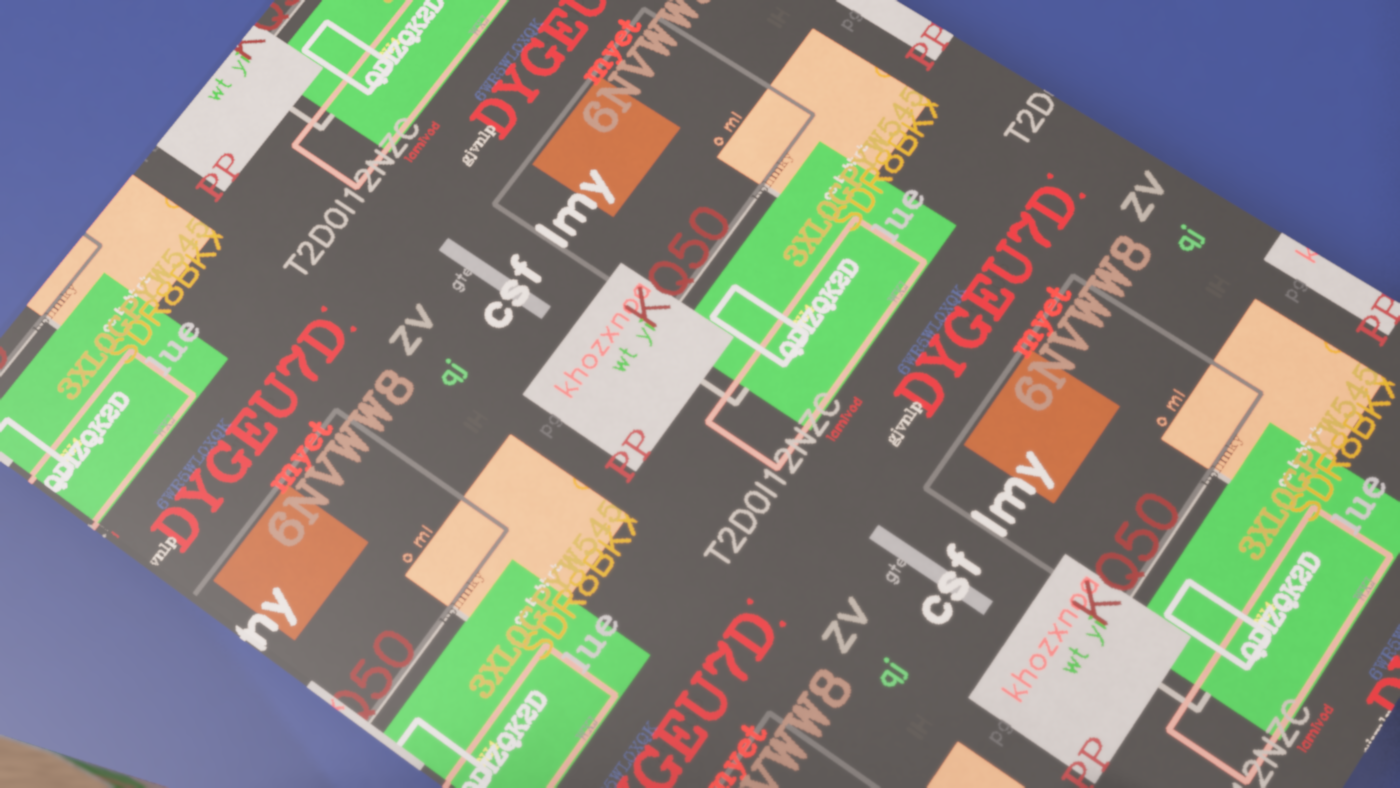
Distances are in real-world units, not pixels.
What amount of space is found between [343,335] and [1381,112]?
150 mm

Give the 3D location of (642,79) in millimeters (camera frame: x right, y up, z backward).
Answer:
(-8, 44, -295)

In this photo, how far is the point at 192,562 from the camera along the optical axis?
28.0 cm

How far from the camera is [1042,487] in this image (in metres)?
0.275

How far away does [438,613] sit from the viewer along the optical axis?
0.276 meters

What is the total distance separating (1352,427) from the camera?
274 mm

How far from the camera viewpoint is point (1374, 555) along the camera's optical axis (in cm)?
26.9

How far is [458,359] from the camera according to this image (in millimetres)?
285

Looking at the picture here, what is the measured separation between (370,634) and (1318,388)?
12.9 cm

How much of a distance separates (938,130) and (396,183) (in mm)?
76

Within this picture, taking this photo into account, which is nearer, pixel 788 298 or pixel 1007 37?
pixel 788 298

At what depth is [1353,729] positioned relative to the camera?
0.865 feet

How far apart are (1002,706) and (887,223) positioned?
67mm

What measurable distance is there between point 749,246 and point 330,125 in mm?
62

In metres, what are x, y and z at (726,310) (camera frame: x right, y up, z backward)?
(0.004, 0.011, -0.285)

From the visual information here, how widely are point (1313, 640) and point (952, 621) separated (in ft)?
0.150

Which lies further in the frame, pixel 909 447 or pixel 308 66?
pixel 308 66

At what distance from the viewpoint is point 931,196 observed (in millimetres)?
287

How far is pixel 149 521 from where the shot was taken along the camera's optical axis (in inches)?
11.09

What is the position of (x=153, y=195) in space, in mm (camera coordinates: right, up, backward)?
(-77, 28, -295)
